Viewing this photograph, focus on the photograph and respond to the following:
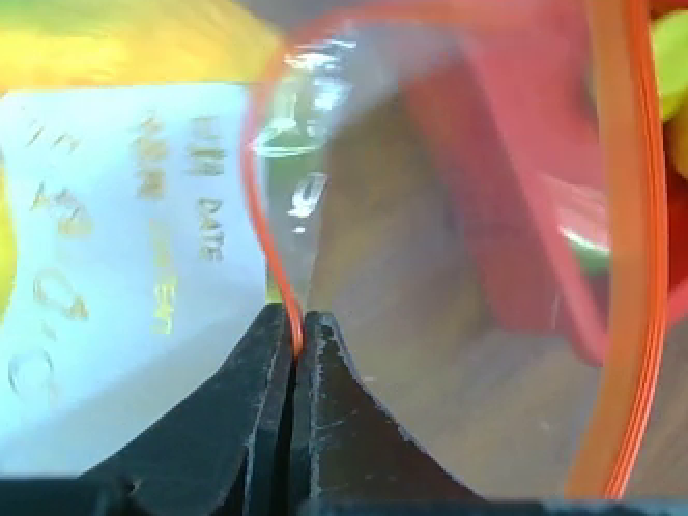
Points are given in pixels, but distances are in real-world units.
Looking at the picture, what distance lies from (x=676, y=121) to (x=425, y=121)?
0.192 m

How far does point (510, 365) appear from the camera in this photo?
0.445 m

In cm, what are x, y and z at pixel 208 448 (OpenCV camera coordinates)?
(-1.4, 2.0, 8.6)

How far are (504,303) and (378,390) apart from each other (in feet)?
0.293

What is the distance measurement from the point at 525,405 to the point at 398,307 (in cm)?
9.8

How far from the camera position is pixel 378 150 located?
1.347ft

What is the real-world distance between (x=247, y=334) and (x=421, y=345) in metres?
0.292

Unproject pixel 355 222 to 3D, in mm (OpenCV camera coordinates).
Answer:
(6, -18, 400)

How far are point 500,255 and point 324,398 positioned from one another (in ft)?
1.106

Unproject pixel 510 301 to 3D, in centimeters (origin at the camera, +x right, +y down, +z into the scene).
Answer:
(8.9, 2.3, 43.6)

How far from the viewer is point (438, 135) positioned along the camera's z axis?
425 millimetres

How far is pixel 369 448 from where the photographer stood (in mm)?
87

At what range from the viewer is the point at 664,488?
0.501 meters

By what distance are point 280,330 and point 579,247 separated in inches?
10.28

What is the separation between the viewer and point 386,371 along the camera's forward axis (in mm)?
401

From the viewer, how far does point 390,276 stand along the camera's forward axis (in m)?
0.408

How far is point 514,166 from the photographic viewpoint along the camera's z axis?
35.7 cm

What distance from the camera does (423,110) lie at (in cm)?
42.0
